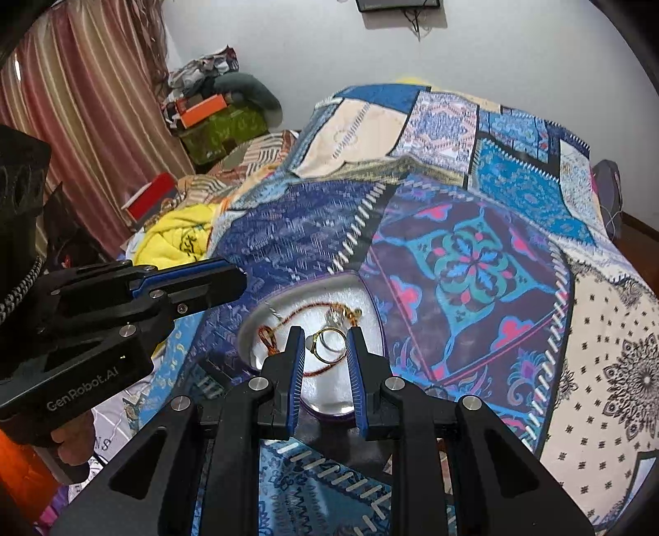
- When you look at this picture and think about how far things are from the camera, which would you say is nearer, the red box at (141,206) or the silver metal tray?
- the silver metal tray
